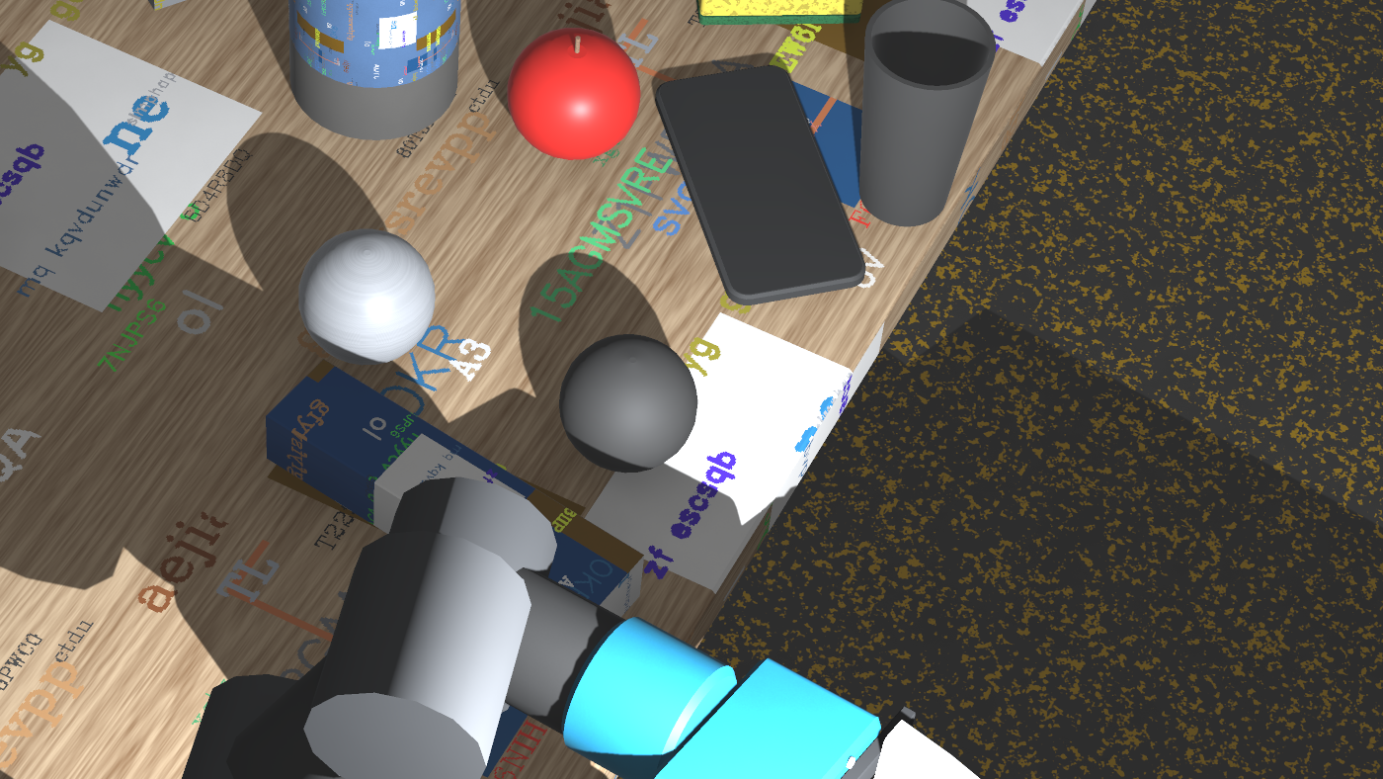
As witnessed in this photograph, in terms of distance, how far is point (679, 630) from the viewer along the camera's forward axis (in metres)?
1.743

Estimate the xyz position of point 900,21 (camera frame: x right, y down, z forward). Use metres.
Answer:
(0.105, -0.185, 1.859)

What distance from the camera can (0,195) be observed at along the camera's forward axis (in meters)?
1.876

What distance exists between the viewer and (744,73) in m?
1.956

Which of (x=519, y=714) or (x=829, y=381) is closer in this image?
(x=519, y=714)

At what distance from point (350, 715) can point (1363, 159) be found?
1.736 m

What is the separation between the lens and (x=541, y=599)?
4.840ft

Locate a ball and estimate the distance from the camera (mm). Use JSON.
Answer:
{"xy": [628, 403], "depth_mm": 1749}

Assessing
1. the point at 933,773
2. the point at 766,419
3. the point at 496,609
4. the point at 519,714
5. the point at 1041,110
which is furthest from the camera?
the point at 1041,110

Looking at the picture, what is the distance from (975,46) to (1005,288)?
0.962m

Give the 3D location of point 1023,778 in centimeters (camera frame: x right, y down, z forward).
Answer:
(22.8, 26.6, 253.8)

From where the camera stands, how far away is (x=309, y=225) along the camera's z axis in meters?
1.879

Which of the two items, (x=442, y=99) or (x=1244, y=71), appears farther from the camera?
(x=1244, y=71)

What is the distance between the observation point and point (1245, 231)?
286.2 centimetres

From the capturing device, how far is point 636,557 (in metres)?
1.724

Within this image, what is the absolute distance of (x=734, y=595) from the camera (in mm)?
2614

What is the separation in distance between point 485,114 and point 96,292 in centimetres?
23.1

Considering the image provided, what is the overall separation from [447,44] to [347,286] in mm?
177
